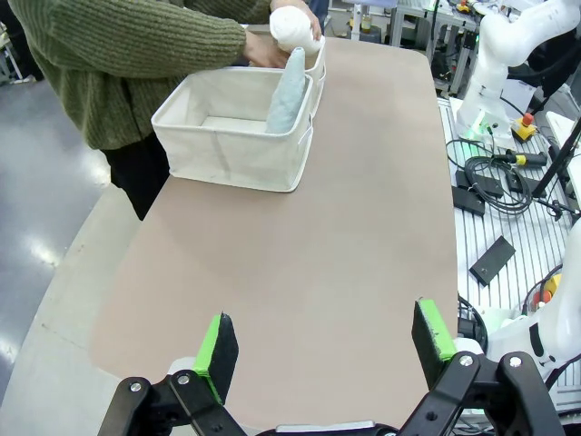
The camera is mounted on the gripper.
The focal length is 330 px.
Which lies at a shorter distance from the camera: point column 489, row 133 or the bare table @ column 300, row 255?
bare table @ column 300, row 255

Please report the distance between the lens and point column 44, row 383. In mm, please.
1139

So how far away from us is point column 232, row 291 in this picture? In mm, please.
520

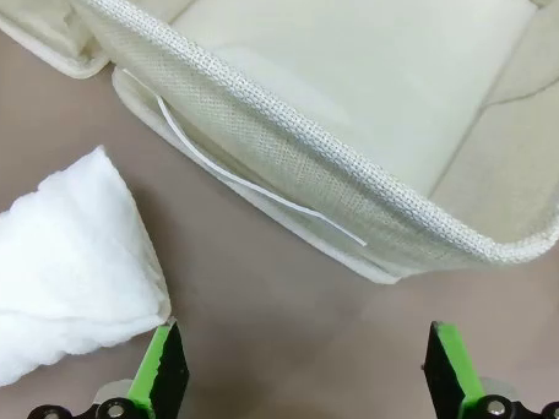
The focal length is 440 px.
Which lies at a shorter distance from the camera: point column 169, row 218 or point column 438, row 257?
point column 438, row 257

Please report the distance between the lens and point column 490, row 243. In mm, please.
118

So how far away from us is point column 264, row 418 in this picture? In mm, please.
237

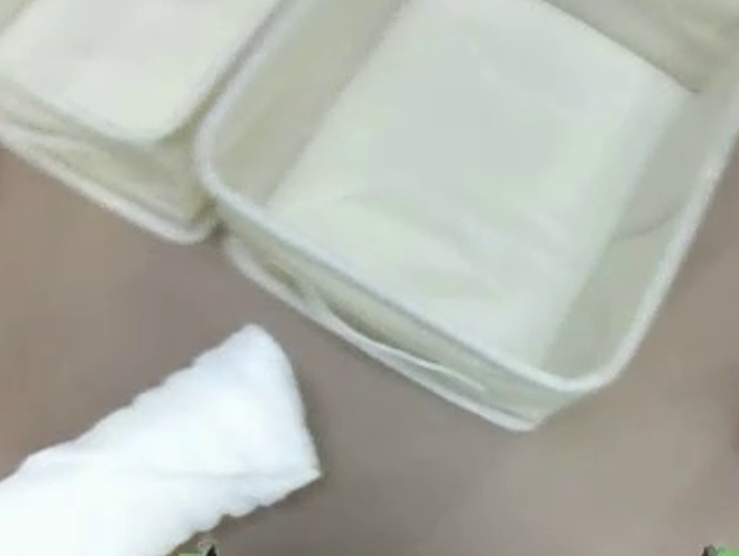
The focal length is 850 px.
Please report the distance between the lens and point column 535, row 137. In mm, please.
542

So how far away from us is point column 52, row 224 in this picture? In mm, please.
514

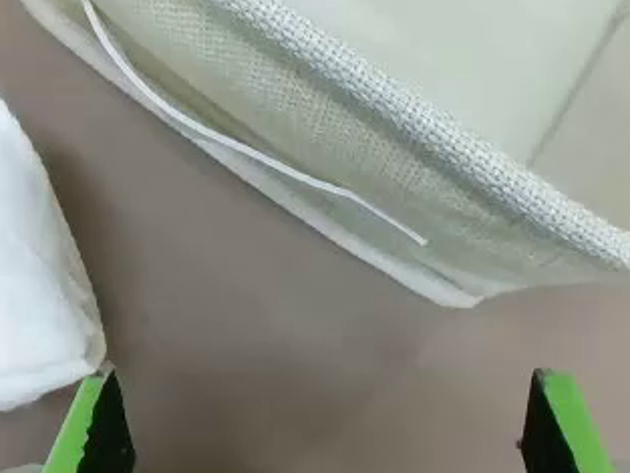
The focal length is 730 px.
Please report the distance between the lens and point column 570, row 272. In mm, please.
147

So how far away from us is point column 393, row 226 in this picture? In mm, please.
192

